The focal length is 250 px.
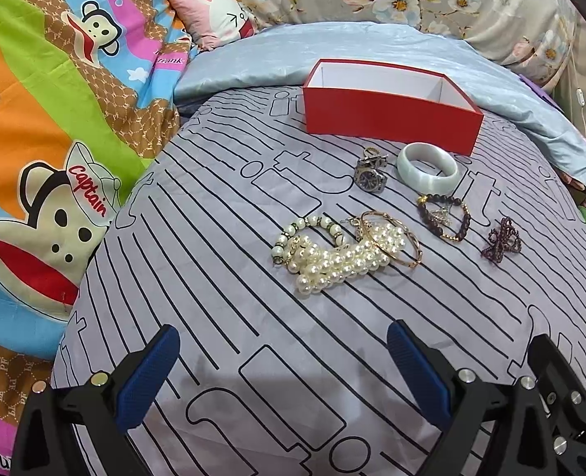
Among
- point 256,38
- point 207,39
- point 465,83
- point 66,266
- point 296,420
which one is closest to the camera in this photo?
point 296,420

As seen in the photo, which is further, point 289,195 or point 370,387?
point 289,195

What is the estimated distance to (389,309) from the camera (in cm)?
16.8

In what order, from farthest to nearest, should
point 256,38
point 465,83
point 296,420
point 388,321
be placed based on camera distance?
point 256,38 → point 465,83 → point 388,321 → point 296,420

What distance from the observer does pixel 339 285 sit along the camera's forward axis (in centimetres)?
18.4

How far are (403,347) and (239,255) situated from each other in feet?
0.495

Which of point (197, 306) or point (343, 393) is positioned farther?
point (197, 306)

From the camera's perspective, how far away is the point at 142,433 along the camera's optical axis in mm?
116

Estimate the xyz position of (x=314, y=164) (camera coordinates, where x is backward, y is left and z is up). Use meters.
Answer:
(-0.271, -0.024, 0.081)

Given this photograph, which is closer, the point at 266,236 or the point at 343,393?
the point at 343,393

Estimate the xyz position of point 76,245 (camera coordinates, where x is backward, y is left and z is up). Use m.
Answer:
(-0.205, 0.239, -0.004)

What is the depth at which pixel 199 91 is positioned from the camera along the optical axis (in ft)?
1.511

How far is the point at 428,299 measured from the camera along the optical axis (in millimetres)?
169

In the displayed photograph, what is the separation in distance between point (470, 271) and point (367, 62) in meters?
0.377

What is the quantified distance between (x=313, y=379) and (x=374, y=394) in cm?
4.1

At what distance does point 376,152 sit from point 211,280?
229 millimetres

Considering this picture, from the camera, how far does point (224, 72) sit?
46.8 centimetres

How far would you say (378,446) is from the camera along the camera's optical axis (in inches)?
4.31

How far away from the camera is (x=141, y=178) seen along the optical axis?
0.301m

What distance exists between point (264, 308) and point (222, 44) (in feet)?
3.331

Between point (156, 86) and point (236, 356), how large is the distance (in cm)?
57.6

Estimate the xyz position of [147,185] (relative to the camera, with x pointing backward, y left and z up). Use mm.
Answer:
(-277, 182, 68)

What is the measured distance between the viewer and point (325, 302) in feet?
0.580
